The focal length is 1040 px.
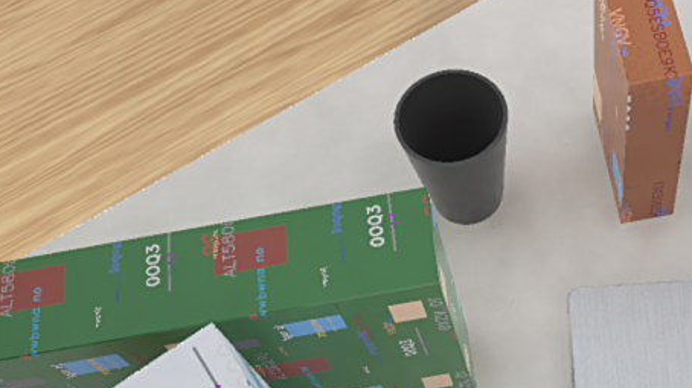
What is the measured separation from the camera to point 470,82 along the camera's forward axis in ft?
2.200

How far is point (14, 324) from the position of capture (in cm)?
53.0

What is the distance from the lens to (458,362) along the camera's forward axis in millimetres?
590

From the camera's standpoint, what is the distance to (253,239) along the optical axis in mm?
525

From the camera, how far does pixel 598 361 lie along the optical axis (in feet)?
2.121

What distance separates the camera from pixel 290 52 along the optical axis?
6.266 feet
